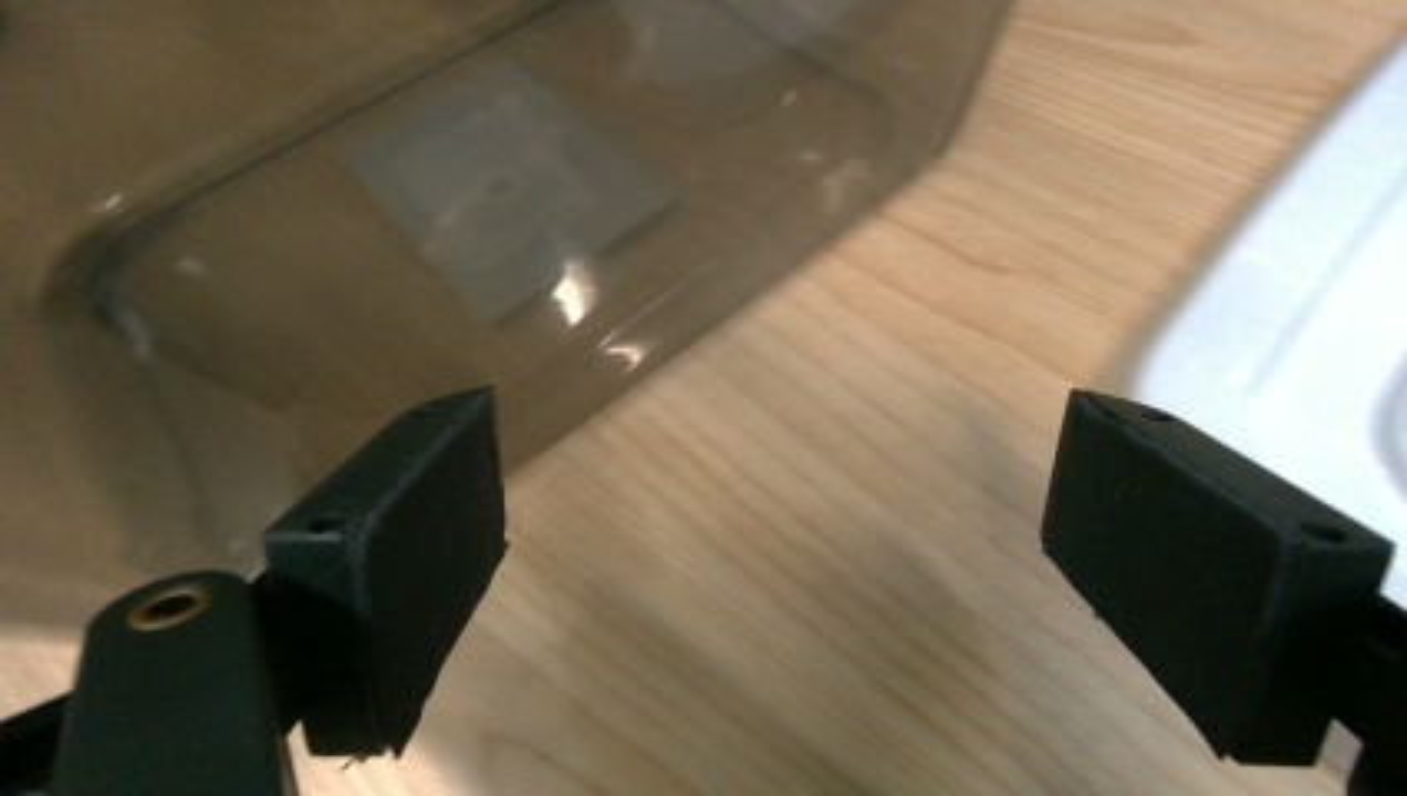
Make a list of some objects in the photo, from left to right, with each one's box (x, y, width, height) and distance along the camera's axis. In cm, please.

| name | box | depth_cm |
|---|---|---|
| clear plastic container | [50, 0, 959, 570] | 16.6 |
| white plate | [1128, 43, 279, 504] | 12.6 |

